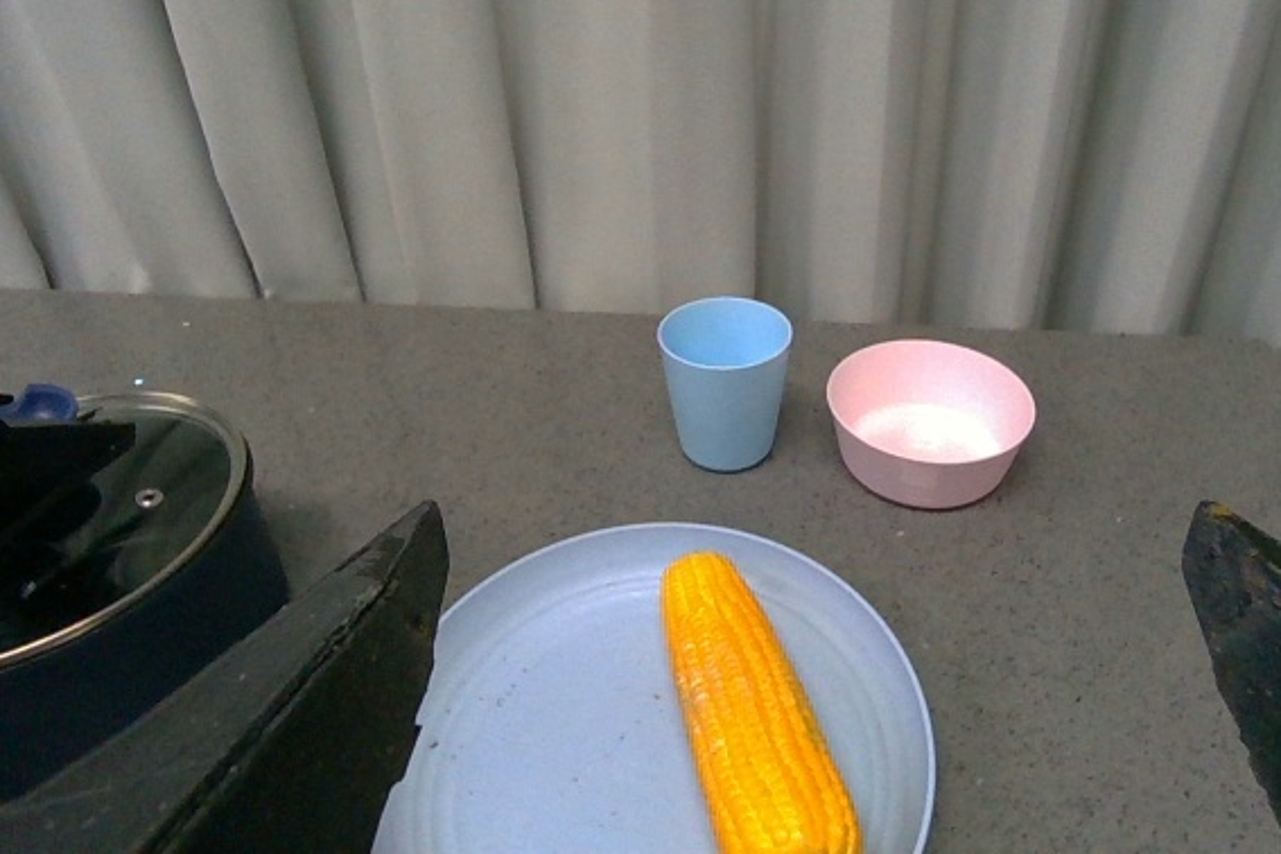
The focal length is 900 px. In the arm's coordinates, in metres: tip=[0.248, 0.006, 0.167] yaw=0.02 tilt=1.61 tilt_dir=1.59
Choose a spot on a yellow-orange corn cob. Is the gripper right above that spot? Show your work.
Yellow-orange corn cob: at (771, 776)
Spot straight below the gripper: below the picture
Error right in the picture ≈ 0.003 m
Error up in the picture ≈ 0.128 m
Picture right, in the arm's axes = (cos(yaw), sin(yaw)) = (cos(0.02), sin(0.02)) = (1.000, 0.020)
Picture up, in the arm's axes = (-sin(yaw), cos(yaw)) = (-0.020, 1.000)
Move = error right × picture right + error up × picture up = 0.003 × (1.000, 0.020) + 0.128 × (-0.020, 1.000) = (0.000, 0.128) m
New position = tip + move = (0.248, 0.006) + (0.000, 0.128) = (0.248, 0.134) m
Length of the move = √(0.000² + 0.128²) = 0.128 m
Lined up (within 0.02 m)? 0.128 ≥ 0.02, so no
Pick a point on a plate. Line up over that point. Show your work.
Plate: at (554, 739)
Spot straight below the gripper: below the picture
Error right in the picture ≈ -0.088 m
Error up in the picture ≈ 0.178 m
Picture right, in the arm's axes = (cos(yaw), sin(yaw)) = (cos(0.02), sin(0.02)) = (1.000, 0.020)
Picture up, in the arm's axes = (-sin(yaw), cos(yaw)) = (-0.020, 1.000)
Move = error right × picture right + error up × picture up = -0.088 × (1.000, 0.020) + 0.178 × (-0.020, 1.000) = (-0.092, 0.176) m
New position = tip + move = (0.248, 0.006) + (-0.092, 0.176) = (0.156, 0.182) m
Length of the move = √((-0.092)² + 0.176²) = 0.199 m
Lined up before moving (within 0.02 m)? 0.199 ≥ 0.02, so no
